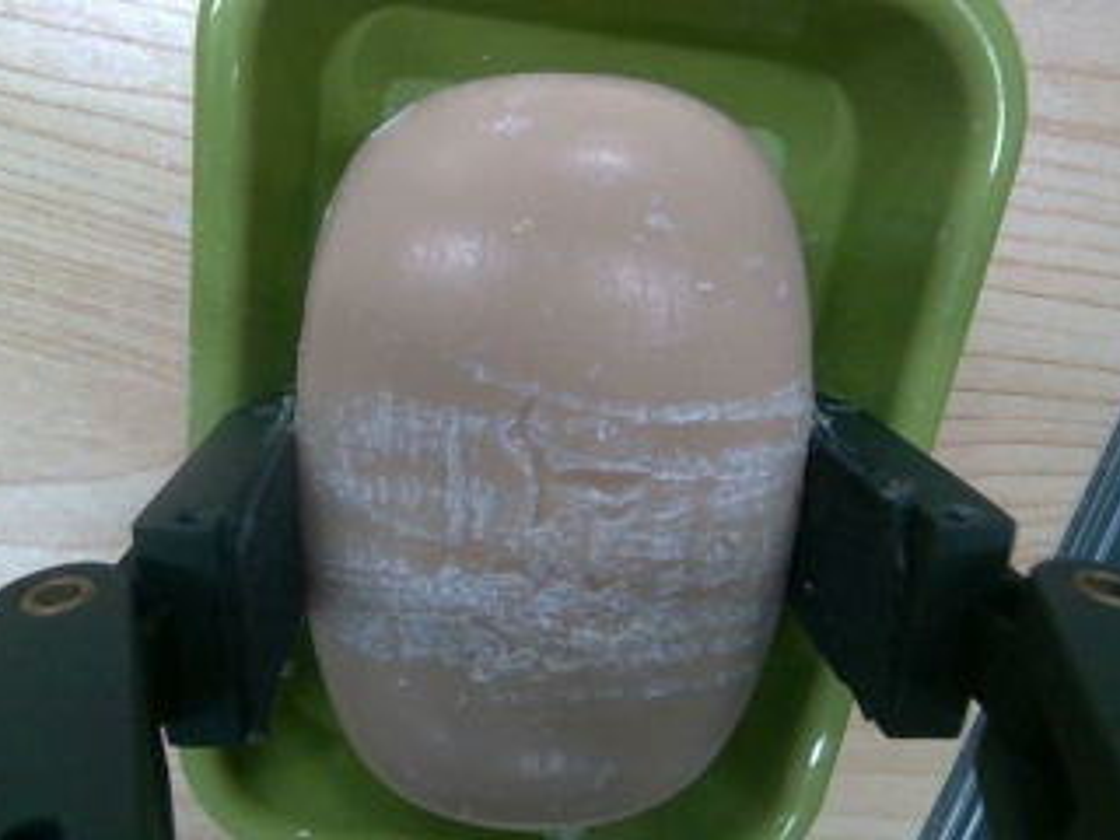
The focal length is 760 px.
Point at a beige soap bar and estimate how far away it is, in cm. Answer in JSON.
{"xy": [554, 418], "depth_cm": 6.8}
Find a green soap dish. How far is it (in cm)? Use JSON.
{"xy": [869, 85], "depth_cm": 10.3}
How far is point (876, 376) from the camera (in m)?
0.096
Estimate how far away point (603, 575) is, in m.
0.073
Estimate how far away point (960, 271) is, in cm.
9.3
